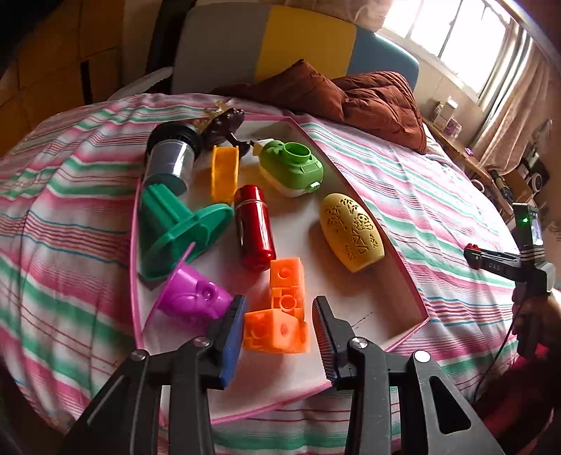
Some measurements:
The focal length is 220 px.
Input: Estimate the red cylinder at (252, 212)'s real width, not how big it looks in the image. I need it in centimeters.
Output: About 2.4 centimeters
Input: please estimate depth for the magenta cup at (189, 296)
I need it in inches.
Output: About 4.0 inches
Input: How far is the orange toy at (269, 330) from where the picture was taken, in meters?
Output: About 0.093 meters
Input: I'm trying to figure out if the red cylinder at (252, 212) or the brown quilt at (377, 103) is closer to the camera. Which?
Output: The red cylinder
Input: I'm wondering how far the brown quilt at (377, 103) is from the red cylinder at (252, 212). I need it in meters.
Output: About 0.446 meters
